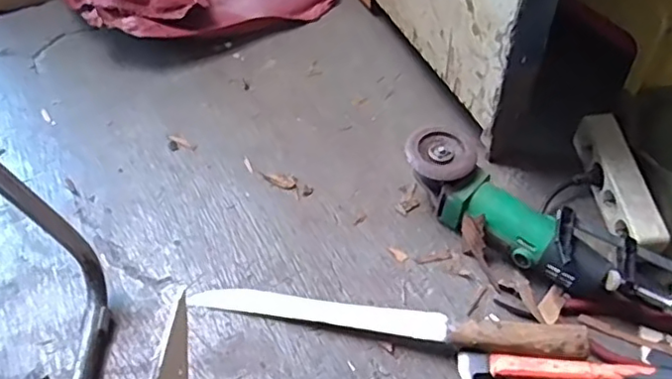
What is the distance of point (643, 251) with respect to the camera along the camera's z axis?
2.307 ft

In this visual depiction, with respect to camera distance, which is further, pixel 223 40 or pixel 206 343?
pixel 223 40

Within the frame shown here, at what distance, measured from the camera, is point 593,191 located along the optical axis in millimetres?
802

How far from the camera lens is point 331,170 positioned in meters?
0.83

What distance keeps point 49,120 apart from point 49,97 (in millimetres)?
47

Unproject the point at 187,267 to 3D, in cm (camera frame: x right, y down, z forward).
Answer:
(-17.9, 9.4, 74.6)

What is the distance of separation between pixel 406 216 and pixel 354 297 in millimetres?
133

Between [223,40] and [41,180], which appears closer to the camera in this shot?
[41,180]

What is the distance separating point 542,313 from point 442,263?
0.13 meters

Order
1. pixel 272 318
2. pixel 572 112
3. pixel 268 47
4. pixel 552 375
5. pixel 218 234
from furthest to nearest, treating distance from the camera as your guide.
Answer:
1. pixel 268 47
2. pixel 572 112
3. pixel 218 234
4. pixel 272 318
5. pixel 552 375

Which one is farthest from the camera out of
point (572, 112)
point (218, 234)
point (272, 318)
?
point (572, 112)

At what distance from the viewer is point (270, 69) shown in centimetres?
93.7

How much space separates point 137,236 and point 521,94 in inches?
19.98

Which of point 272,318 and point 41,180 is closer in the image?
point 272,318

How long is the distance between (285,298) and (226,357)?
0.305ft

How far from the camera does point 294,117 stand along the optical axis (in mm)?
887

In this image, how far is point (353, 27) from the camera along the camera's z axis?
0.99 metres

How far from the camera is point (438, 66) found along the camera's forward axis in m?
0.85

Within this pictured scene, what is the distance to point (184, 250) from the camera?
0.76 metres

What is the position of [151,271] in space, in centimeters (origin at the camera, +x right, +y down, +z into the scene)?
(-22.3, 9.8, 74.4)

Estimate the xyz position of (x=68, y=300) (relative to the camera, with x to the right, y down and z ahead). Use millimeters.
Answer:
(-313, 129, 724)

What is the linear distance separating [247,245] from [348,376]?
8.10 inches

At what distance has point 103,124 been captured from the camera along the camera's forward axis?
0.88 m
